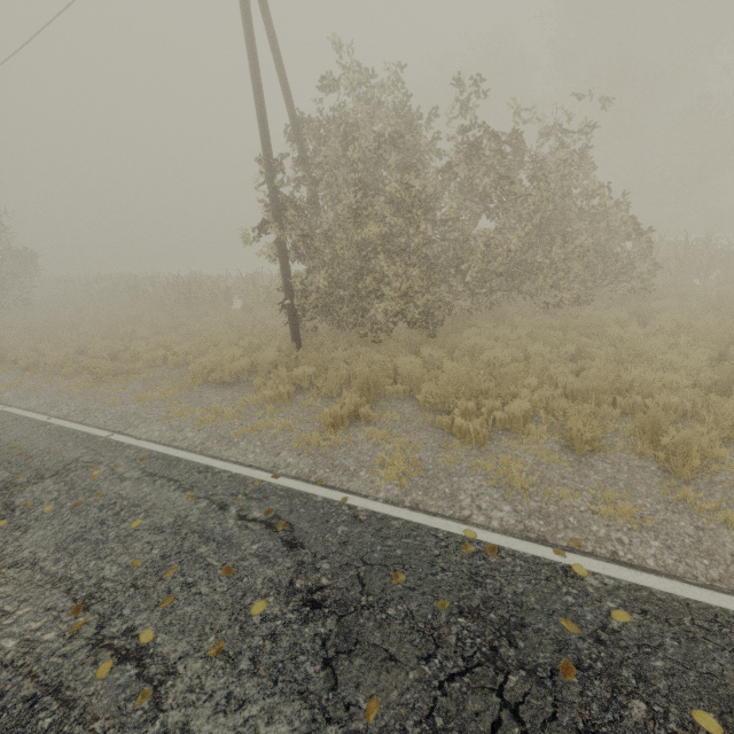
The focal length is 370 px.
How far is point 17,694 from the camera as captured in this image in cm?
302

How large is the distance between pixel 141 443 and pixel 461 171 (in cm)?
903

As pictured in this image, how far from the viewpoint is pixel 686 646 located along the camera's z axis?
290 centimetres

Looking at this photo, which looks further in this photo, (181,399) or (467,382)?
(181,399)

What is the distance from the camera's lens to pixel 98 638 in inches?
133

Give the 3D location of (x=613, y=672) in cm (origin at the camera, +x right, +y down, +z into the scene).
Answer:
(186, 231, 277)

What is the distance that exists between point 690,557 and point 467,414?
3428mm

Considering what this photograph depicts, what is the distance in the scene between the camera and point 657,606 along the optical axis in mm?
3217

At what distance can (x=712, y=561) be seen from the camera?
3691 mm

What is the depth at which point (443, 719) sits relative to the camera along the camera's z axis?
260 cm

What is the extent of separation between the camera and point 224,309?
17.7m

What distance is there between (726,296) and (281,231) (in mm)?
12312

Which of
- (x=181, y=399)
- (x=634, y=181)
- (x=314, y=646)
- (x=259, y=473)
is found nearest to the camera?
(x=314, y=646)

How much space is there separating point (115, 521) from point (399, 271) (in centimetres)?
697

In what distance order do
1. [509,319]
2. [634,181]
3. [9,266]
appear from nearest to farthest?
[509,319] → [9,266] → [634,181]

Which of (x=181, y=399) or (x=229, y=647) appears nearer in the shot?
(x=229, y=647)

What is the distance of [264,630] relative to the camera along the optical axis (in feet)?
10.9

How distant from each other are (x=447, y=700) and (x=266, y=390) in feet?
20.8

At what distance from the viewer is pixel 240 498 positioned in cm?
505

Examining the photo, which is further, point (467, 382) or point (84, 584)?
point (467, 382)

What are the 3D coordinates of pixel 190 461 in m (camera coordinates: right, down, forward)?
(-2.92, 1.57, 6.09)

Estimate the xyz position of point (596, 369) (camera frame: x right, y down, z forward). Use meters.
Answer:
(4.52, 0.06, 7.21)
